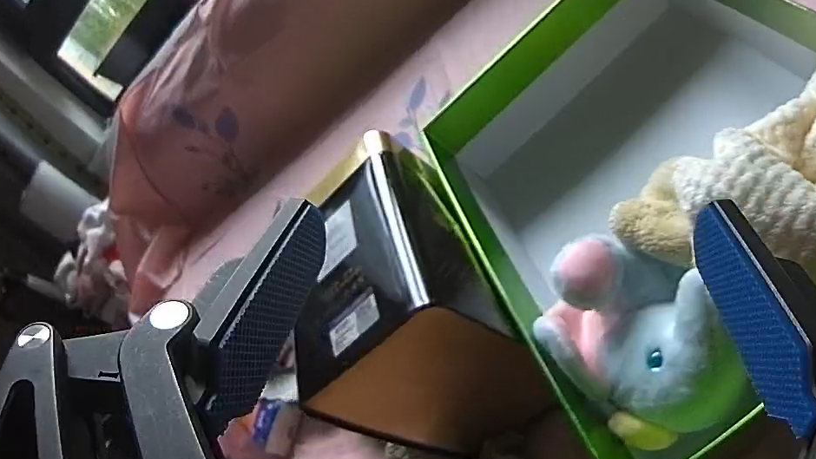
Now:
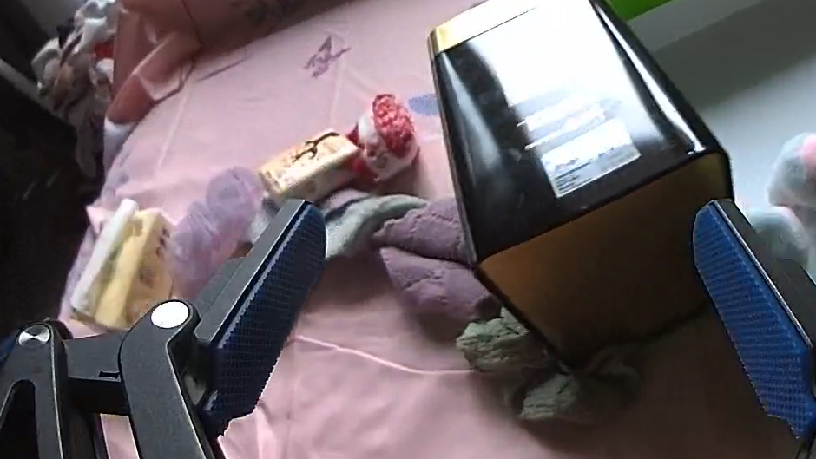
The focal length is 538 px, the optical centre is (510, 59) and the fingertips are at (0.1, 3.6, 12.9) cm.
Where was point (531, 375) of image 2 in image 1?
out of view
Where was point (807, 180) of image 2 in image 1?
[567, 292]
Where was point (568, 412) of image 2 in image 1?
out of view
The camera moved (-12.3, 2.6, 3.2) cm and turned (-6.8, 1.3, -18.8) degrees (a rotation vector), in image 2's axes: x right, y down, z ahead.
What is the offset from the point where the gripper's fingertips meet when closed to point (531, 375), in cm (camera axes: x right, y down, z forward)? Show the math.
Same point in image 1: out of view, so can't triangulate
Depth ≈ 22.7 cm
Right of the camera ≈ 1.0 cm
Down from the camera ≈ 15.3 cm
From the fingertips = (right, down, depth) - fingertips = (1.0, 15.3, 22.7) - (0.1, 3.6, 12.9) = (0.9, 11.7, 9.8) cm
Between the fingers? no
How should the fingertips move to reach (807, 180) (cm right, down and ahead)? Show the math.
Same point in image 1: (567, 292)
Lens distortion: too large to triangulate
Depth ≈ 18.1 cm
Right of the camera ≈ 11.5 cm
Down from the camera ≈ 4.7 cm
From the fingertips = (right, down, depth) - fingertips = (11.5, 4.7, 18.1) - (0.1, 3.6, 12.9) = (11.4, 1.1, 5.2) cm
Between the fingers? no
